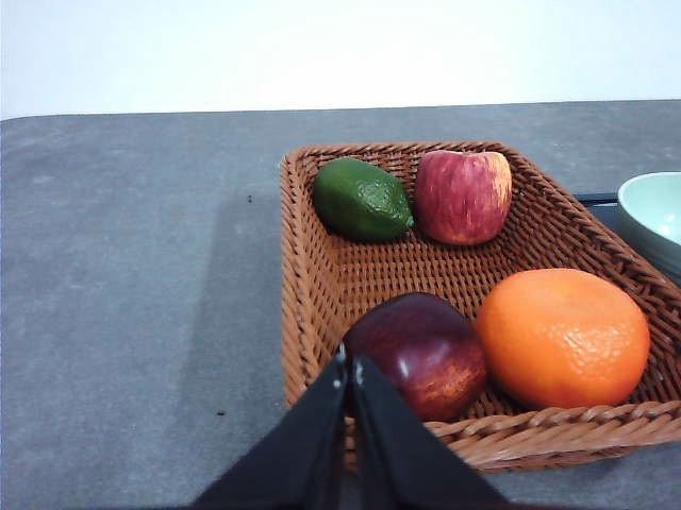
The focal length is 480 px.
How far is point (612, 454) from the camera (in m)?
0.223
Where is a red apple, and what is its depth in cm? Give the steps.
Pixel: (462, 186)
Endpoints: (415, 195), (509, 199)
Size in the image = sqrt((509 - 415)**2 + (199 - 195)**2) = 94 px
Real size ~ 6.6 cm
Distance from the camera = focal length * real size / size in the image = 480 * 6.6 / 94 = 33.7 cm
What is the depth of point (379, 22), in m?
0.651
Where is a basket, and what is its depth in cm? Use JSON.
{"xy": [336, 276], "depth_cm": 33.1}
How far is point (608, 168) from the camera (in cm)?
53.6
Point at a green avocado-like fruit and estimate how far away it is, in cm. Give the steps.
Pixel: (360, 201)
Endpoints: (315, 178), (410, 226)
Size in the image = sqrt((410 - 315)**2 + (226 - 178)**2) = 106 px
Real size ~ 8.0 cm
Distance from the camera = focal length * real size / size in the image = 480 * 8.0 / 106 = 36.2 cm
